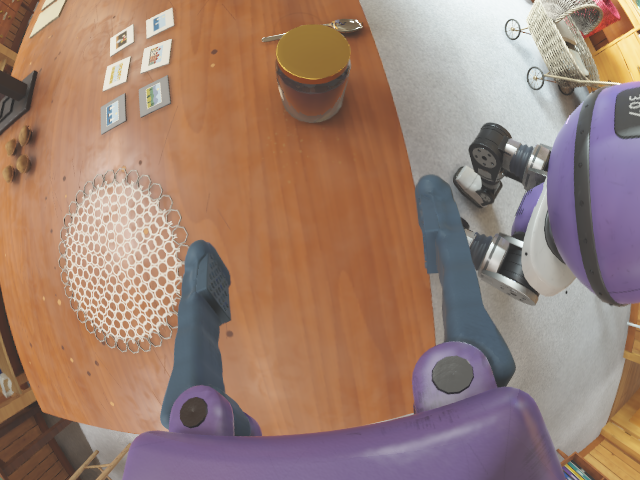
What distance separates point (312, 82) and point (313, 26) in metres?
0.063

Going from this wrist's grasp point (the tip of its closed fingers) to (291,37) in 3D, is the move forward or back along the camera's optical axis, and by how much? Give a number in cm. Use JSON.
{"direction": "forward", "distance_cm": 7.1}

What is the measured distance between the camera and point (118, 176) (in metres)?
0.301

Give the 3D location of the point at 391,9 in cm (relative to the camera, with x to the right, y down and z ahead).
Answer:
(36.5, -117.6, 104.3)

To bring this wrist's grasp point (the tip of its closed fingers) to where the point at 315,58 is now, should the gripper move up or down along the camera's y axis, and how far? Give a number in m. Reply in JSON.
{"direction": "up", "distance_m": 0.154}

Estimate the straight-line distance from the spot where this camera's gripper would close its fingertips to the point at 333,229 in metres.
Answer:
0.178

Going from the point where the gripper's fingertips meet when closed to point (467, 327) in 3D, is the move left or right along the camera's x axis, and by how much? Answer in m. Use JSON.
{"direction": "right", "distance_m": 0.039}

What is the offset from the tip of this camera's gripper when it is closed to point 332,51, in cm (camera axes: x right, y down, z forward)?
(1.4, -16.3, 7.2)

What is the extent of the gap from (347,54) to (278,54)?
6.1 centimetres

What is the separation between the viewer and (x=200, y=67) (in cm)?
30.1

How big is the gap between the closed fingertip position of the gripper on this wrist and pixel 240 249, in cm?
19.6

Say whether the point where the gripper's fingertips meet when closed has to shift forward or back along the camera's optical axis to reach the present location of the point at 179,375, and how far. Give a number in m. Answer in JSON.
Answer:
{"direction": "back", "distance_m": 0.064}

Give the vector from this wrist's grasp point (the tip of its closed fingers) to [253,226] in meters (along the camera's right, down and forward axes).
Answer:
(-0.073, -0.011, 0.174)

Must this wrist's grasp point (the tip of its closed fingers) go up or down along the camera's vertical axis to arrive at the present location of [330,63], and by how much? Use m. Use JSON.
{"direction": "up", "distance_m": 0.149}

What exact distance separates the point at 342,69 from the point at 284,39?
0.204 ft

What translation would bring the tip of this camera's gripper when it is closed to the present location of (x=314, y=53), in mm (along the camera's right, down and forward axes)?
(-2, -160, 72)

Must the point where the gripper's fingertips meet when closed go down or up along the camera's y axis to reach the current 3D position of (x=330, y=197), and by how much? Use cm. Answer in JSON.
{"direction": "up", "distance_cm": 4.3}

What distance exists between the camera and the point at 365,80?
1.013ft

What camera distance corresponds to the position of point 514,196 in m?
1.087

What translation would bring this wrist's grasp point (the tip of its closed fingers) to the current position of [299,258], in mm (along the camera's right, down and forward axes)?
(-20, 25, 176)
